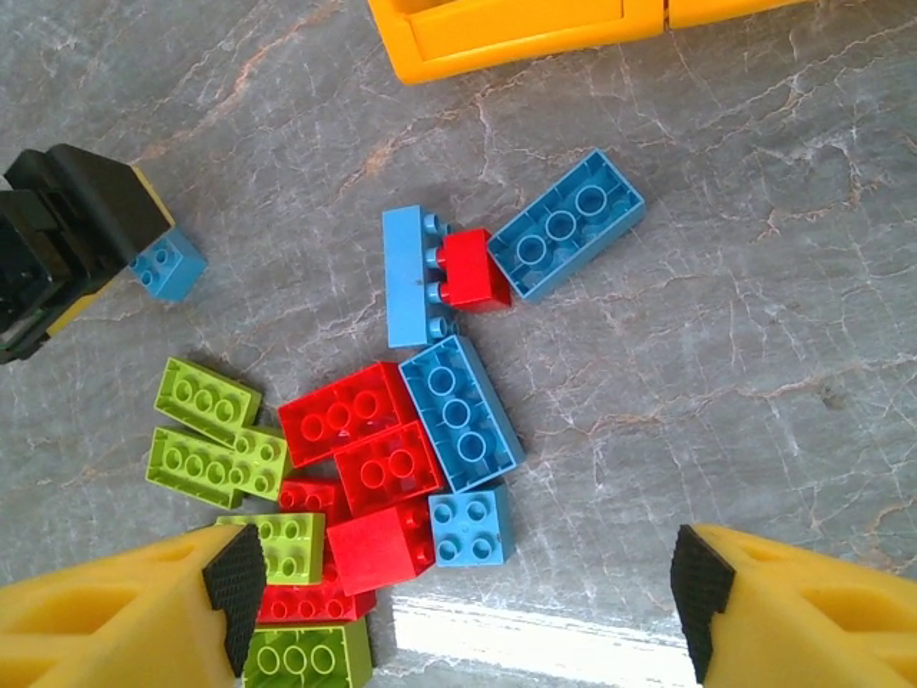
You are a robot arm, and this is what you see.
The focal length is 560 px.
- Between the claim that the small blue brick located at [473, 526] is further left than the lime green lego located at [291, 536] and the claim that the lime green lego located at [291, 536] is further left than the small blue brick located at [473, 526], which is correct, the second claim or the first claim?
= the second claim
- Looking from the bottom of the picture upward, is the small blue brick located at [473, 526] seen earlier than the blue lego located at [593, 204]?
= yes
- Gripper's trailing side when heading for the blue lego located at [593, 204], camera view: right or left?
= left
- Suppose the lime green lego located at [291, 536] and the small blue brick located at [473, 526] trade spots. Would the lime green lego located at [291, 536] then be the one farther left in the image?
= no
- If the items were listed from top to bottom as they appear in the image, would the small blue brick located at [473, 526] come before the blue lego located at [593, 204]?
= no
